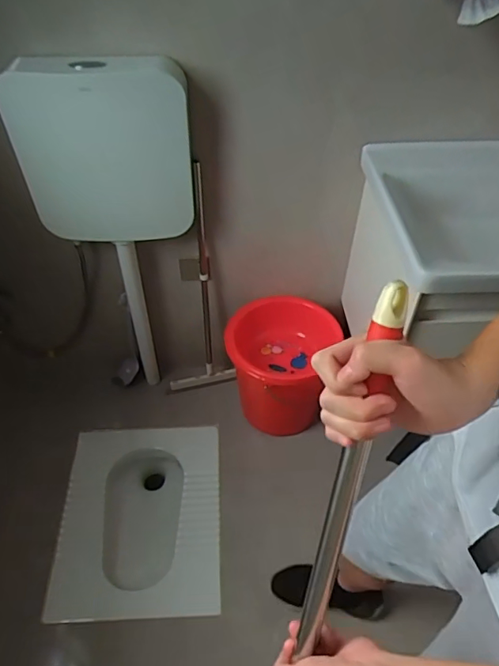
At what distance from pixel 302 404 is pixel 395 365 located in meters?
1.026

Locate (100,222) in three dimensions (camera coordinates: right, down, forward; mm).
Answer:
(-374, -276, 1237)

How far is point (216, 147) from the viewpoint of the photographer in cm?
118.1

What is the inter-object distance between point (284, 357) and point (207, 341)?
26.9 cm

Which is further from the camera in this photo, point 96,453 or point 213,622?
point 96,453

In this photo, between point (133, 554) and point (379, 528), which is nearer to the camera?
point (379, 528)

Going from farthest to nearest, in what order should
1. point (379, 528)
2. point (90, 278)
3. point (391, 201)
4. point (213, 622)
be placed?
point (90, 278) > point (213, 622) > point (391, 201) > point (379, 528)

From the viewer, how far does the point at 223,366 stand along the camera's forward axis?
1701 mm

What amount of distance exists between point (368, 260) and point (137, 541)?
1.161 m

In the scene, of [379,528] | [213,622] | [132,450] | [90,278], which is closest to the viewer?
[379,528]

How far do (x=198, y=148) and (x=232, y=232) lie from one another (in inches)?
10.92

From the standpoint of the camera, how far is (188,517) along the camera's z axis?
147.9 centimetres

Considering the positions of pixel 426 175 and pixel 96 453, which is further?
pixel 96 453

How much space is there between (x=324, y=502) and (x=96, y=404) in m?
0.817

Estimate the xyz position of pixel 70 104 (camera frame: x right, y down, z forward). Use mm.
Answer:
(-369, -472, 1019)

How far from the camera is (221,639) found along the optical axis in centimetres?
119.6

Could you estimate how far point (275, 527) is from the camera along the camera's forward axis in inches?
60.19

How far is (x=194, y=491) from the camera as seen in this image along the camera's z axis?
153.2 cm

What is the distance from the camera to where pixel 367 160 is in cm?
117.2

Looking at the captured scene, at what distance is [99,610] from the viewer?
1.264 metres

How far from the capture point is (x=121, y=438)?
5.194 ft

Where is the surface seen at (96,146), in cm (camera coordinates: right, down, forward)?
(-34.1, -41.4, 109.9)

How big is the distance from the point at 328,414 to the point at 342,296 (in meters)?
1.187
